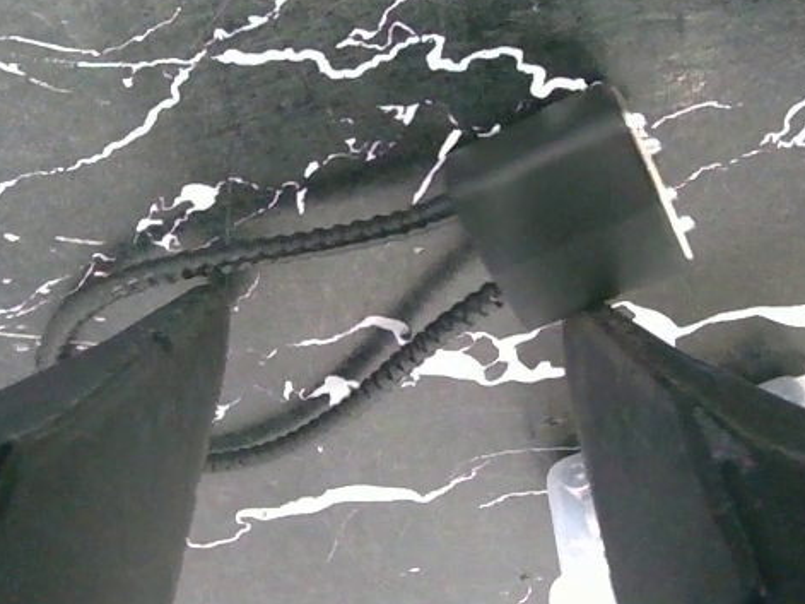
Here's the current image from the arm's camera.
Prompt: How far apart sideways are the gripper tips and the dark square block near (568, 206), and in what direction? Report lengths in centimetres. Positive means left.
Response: -3

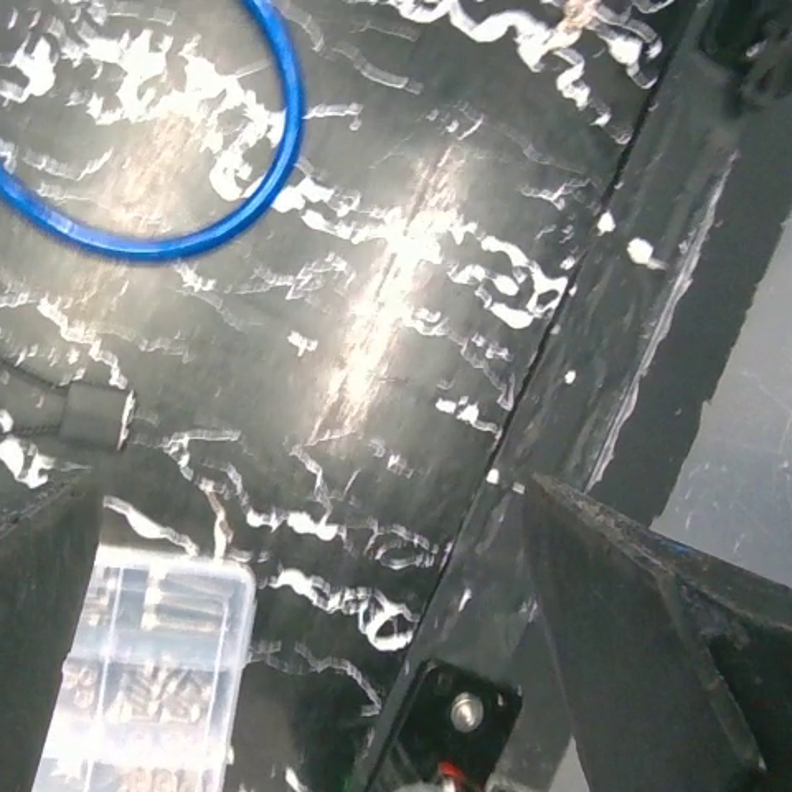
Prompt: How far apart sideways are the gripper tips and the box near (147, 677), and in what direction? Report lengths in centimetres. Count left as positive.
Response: +8

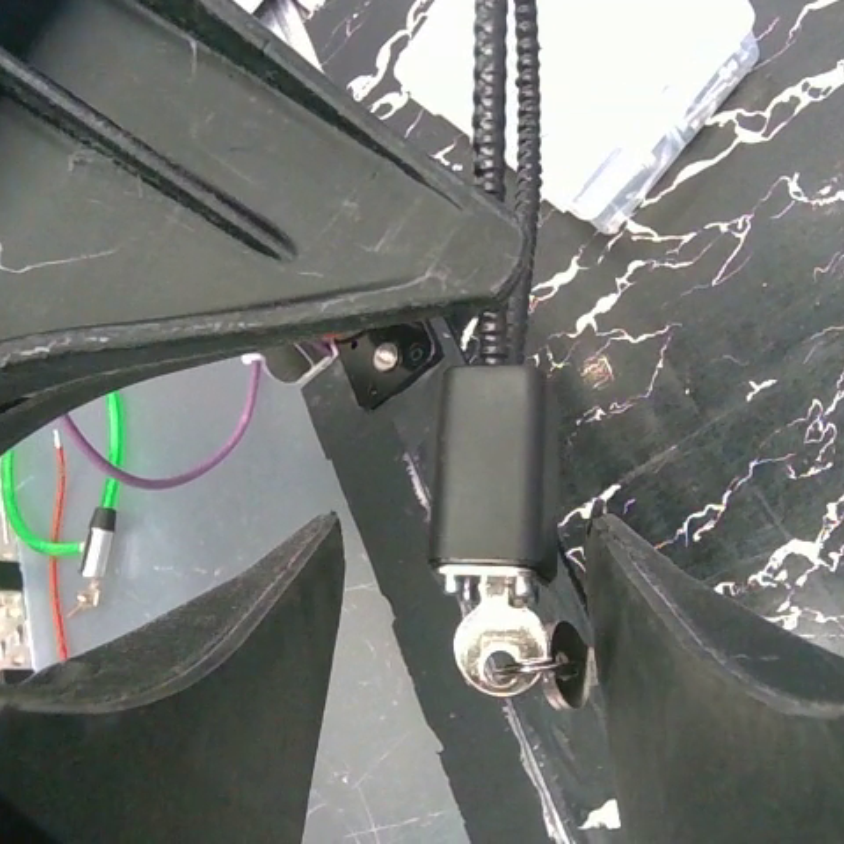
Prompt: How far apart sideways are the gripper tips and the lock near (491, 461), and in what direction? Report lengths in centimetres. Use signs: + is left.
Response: -1

